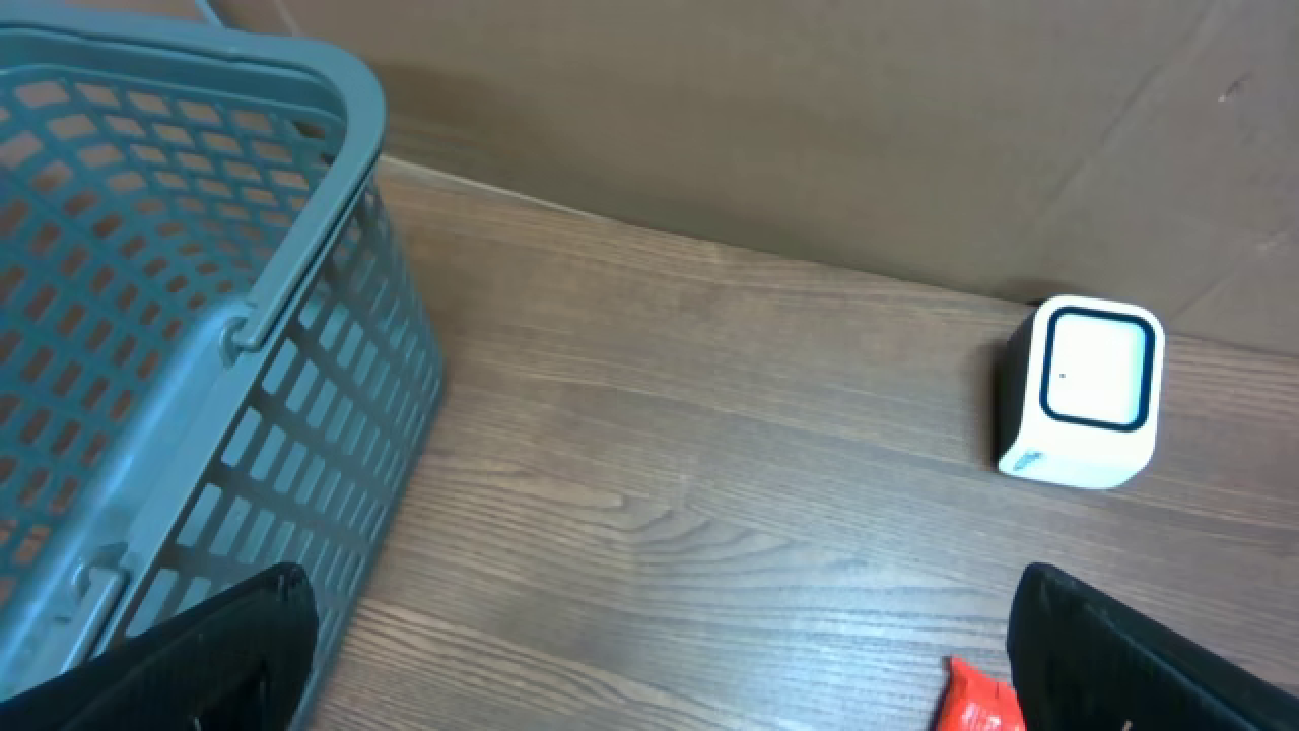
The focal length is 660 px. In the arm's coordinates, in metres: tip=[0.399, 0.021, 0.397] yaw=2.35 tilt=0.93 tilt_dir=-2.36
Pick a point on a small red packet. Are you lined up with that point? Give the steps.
Small red packet: pixel (977, 699)
Spot straight below the gripper: (652, 685)
Error right in the picture ≈ 0.217 m
Error up in the picture ≈ -0.009 m
Picture right, in the arm's axes = (cos(yaw), sin(yaw)) = (cos(2.35), sin(2.35)) = (-0.703, 0.711)
Picture up, in the arm's axes = (-sin(yaw), cos(yaw)) = (-0.711, -0.703)
Move = error right * picture right + error up * picture up = 0.217 * (-0.703, 0.711) + (-0.009) * (-0.711, -0.703) = (-0.146, 0.161) m
Target = tip + move = (0.399, 0.021) + (-0.146, 0.161) = (0.253, 0.182) m
Distance to move = sqrt((-0.146)^2 + 0.161^2) = 0.217 m
Lined up (within 0.02 m)? 0.217 >= 0.02, so no
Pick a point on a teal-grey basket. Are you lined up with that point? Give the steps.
Teal-grey basket: pixel (224, 358)
Spot straight below the gripper: (652, 685)
Error right in the picture ≈ -0.180 m
Error up in the picture ≈ 0.115 m
Picture right, in the arm's axes = (cos(yaw), sin(yaw)) = (cos(2.35), sin(2.35)) = (-0.703, 0.711)
Picture up, in the arm's axes = (-sin(yaw), cos(yaw)) = (-0.711, -0.703)
Move = error right * picture right + error up * picture up = -0.180 * (-0.703, 0.711) + 0.115 * (-0.711, -0.703) = (0.045, -0.209) m
Target = tip + move = (0.399, 0.021) + (0.045, -0.209) = (0.444, -0.188) m
Distance to move = sqrt(0.045^2 + (-0.209)^2) = 0.214 m
Lined up (within 0.02 m)? 0.214 >= 0.02, so no
